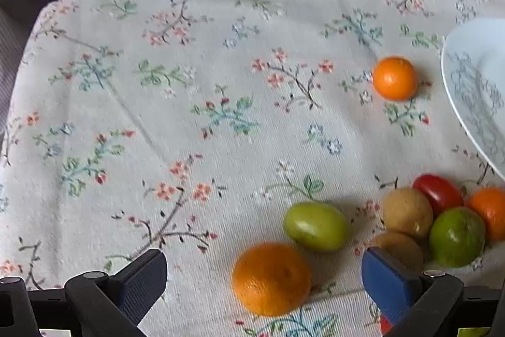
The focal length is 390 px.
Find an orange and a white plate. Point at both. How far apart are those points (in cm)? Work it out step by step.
Orange: pixel (269, 277), depth ≈ 15.5 cm
White plate: pixel (502, 69), depth ≈ 26.0 cm
Difference in the image plane ≈ 22.3 cm
Depth difference = 26.0 - 15.5 = 10.5 cm
Distance = √(difference in the image plane² + depth difference²) = √(22.3² + 10.5²) = 24.6 cm
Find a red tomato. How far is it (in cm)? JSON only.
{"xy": [442, 195], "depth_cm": 18.9}
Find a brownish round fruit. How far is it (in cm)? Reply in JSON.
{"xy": [401, 247], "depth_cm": 16.7}
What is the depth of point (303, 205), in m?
0.184
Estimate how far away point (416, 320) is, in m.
0.075
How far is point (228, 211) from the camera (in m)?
0.201
